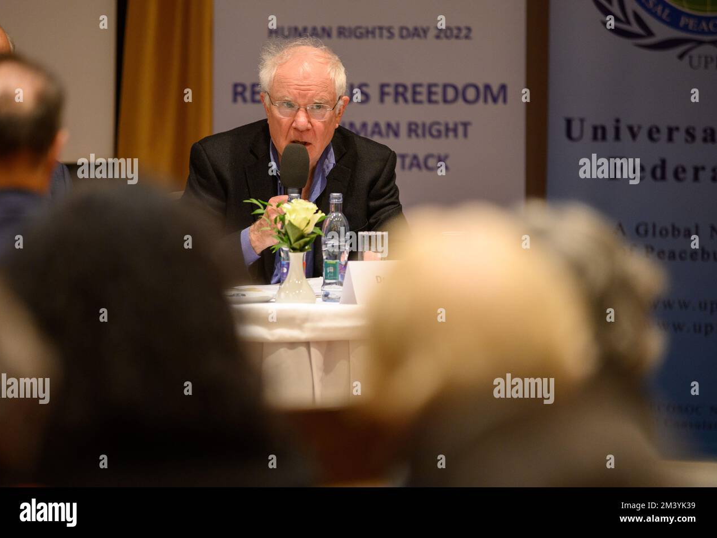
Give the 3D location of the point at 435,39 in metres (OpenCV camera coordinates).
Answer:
(0.42, -1.25, 8.42)

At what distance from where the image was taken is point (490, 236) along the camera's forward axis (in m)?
1.44

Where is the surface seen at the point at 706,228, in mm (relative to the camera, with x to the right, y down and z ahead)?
(1848, -216, 8228)

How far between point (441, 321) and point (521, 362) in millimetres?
81

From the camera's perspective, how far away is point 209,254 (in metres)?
1.27

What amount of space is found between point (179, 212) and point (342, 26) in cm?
726

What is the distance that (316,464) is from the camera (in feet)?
5.82

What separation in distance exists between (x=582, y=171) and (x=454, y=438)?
6.95 m

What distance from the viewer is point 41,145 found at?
3.09m

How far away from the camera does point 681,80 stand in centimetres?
823

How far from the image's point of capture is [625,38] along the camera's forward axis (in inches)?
325

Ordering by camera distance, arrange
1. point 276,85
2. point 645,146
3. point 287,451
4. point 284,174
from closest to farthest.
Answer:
point 287,451 < point 284,174 < point 276,85 < point 645,146

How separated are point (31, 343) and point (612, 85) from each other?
23.9 ft

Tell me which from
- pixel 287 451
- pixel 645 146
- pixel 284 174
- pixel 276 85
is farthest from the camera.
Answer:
pixel 645 146

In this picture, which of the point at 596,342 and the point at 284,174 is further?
the point at 284,174

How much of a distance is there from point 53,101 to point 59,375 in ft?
6.78

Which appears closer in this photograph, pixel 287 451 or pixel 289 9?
pixel 287 451

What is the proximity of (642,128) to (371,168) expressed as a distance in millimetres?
2398

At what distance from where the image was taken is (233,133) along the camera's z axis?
647 cm

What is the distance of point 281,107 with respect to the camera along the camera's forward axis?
20.4 ft

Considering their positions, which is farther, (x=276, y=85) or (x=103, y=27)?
(x=103, y=27)

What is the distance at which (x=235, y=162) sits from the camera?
622 centimetres

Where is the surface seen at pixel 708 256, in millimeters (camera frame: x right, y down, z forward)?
(1871, -66, 8267)
